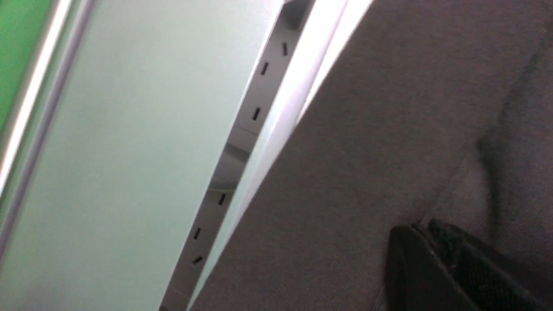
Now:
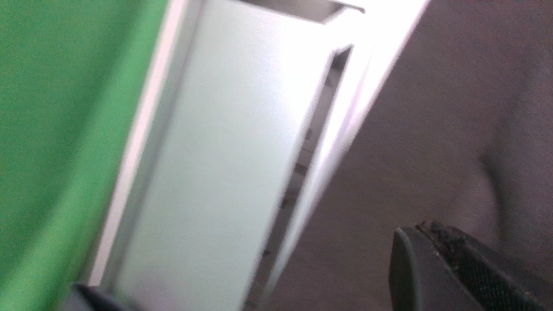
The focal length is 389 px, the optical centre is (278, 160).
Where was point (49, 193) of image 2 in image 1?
out of view
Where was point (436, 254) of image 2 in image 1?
on the gripper
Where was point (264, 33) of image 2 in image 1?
out of view
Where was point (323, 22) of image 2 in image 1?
out of view
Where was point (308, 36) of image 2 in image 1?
out of view
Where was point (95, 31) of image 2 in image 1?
out of view
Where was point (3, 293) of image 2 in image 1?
out of view
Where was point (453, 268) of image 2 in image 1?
on the gripper
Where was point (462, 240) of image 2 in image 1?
on the gripper
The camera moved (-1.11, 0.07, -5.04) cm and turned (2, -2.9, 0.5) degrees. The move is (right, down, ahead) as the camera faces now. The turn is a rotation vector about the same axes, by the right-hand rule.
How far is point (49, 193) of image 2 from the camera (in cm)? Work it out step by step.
Match in image 1: out of view, so can't triangulate
Depth ≈ 21.5 cm
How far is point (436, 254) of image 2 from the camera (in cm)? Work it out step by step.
Match in image 1: it moves with the camera, so can't triangulate
Depth ≈ 9.9 cm
